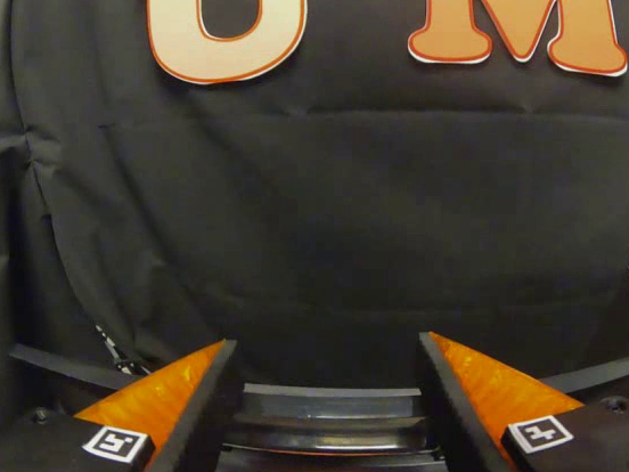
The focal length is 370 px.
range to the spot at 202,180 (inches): 24.6
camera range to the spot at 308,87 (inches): 19.9
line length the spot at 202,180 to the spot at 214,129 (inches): 4.3
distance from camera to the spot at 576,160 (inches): 19.0
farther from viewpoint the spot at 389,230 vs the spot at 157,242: spot at 157,242
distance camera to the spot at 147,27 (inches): 19.4
